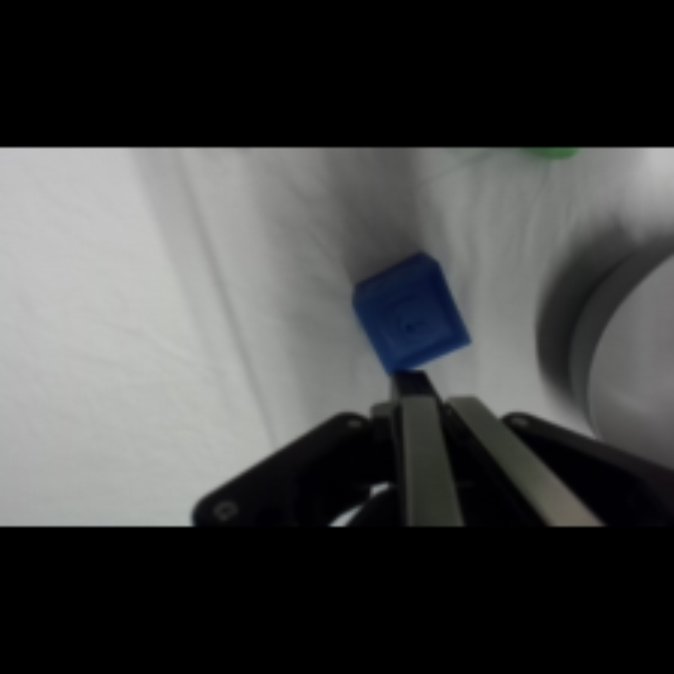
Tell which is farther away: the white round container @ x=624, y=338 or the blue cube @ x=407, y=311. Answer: It's the white round container.
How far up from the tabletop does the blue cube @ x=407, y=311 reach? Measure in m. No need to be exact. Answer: Its top is 0.05m up.
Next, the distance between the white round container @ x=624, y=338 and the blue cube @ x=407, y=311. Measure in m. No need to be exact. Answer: It comes to 0.17m.
